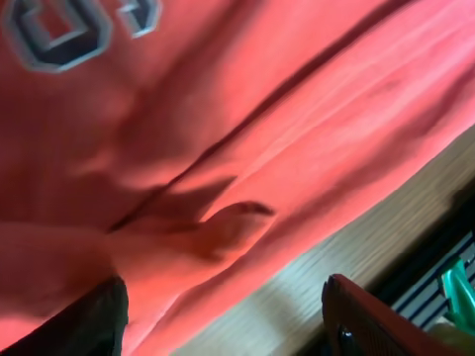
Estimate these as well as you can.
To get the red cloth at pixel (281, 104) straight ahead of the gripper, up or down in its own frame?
up
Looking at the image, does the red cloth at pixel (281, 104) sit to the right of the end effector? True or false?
true
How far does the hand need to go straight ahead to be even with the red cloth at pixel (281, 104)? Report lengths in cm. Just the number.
7.2
